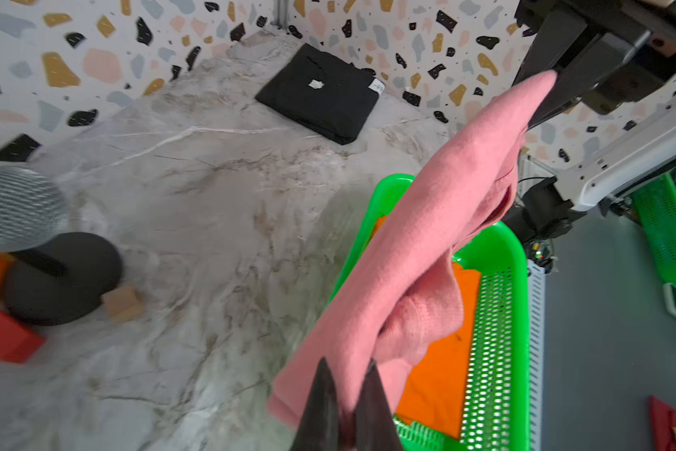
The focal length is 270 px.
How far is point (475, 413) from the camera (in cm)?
35.9
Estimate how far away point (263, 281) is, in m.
0.41
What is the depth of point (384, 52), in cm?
74.5
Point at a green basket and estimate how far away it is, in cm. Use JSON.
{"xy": [496, 413], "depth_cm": 34.1}
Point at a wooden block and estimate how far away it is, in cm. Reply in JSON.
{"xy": [122, 303], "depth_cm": 32.0}
